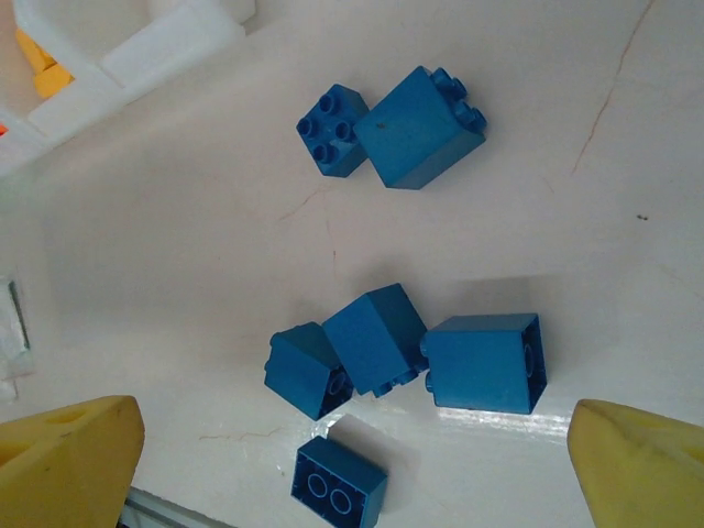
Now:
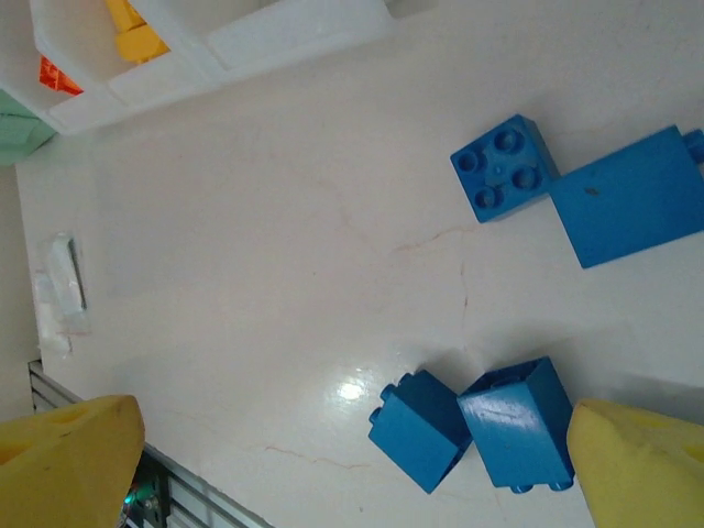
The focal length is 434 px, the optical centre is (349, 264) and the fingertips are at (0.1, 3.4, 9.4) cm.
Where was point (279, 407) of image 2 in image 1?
[206, 394]
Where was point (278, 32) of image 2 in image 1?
[156, 47]
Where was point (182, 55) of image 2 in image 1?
[84, 80]
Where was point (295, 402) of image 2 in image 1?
[218, 385]
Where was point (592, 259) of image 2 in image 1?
[392, 179]
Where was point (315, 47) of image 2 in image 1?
[186, 56]
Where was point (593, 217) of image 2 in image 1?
[385, 145]
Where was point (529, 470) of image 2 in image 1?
[382, 370]
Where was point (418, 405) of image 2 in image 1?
[300, 344]
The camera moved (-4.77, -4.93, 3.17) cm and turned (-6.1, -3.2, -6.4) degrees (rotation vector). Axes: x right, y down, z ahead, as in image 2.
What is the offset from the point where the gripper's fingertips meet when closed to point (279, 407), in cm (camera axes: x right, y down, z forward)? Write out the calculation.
In image 1: (206, 394)
Lens distortion: small
With the camera's turn undone = (206, 394) rotated by (6.1, 3.2, 6.4) degrees = (225, 329)
Disparity in y = 329 − 407 = -78 px
Pixels from centre = 329 − 264 = 65 px
Depth = (focal length × move down − pixels from centre × move ahead) ÷ disparity = (434 × (-4.93) − 65 × 3.17) ÷ (-78) = (-2139.62 − 206.05) ÷ (-78) = -2345.67 ÷ (-78) = 30.1 cm
Right of the camera = (x − centre x) × depth ÷ focal length = (279 − 349) × 30.1 ÷ 434 = -4.9 cm
Down from the camera = (y − centre y) × depth ÷ focal length = (407 − 264) × 30.1 ÷ 434 = 9.9 cm
Offset = (right, down, depth) − fingertips = (-4.9, 9.9, 30.1) − (0.1, 3.4, 9.4) = (-5.0, 6.5, 20.7) cm
Between the fingers? no
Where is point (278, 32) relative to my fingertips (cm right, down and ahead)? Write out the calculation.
In image 1: (156, 47)
Lens distortion: small
With the camera's turn undone = (156, 47) rotated by (6.1, 3.2, 6.4) degrees = (202, -29)
Disparity in x = 202 − 278 = -76 px
Pixels from centre = 202 − 349 = -147 px
Depth = (focal length × move right − pixels from centre × move ahead) ÷ disparity = (434 × (-4.77) − (-147) × 3.17) ÷ (-76) = (-2070.18 − (-465.99)) ÷ (-76) = -1604.19 ÷ (-76) = 21.1 cm
Right of the camera = (x − centre x) × depth ÷ focal length = (278 − 349) × 21.1 ÷ 434 = -3.5 cm
Down from the camera = (y − centre y) × depth ÷ focal length = (32 − 264) × 21.1 ÷ 434 = -11.3 cm
Offset = (right, down, depth) − fingertips = (-3.5, -11.3, 21.1) − (0.1, 3.4, 9.4) = (-3.6, -14.7, 11.7) cm
Between the fingers? no
